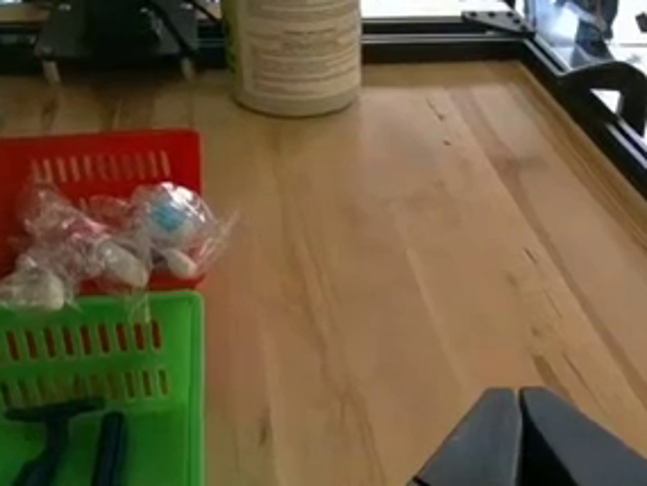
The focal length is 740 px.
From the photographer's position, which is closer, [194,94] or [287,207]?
[287,207]

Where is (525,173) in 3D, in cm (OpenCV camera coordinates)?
(14.8, -5.1, 52.6)

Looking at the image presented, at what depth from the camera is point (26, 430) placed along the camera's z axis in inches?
13.14

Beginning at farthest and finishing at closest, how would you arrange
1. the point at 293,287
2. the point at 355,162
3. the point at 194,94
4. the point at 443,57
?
the point at 443,57 → the point at 194,94 → the point at 355,162 → the point at 293,287

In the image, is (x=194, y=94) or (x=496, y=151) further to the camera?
(x=194, y=94)

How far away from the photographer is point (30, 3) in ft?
2.54

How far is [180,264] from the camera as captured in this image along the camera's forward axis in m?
0.33

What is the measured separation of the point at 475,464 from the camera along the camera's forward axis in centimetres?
7.4

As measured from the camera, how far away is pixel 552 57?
66.5cm

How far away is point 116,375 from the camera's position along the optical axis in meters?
0.33

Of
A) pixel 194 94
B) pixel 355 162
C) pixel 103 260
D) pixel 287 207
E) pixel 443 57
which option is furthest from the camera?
pixel 443 57

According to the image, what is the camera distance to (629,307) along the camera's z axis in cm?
39.5

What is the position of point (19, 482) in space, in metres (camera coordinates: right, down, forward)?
(-0.117, 0.095, 0.308)

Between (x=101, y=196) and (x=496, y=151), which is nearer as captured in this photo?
(x=101, y=196)

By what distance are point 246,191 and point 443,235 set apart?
136 millimetres

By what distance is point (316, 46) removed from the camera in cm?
56.9

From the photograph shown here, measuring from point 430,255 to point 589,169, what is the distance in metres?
0.17

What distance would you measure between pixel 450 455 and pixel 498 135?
524 millimetres

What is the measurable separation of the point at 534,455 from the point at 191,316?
0.25 m

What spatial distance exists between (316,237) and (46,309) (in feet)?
0.66

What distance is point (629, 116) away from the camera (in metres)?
0.61

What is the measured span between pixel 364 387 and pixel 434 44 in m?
0.44

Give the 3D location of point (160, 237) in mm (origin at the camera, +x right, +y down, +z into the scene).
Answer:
(-64, -2, 314)
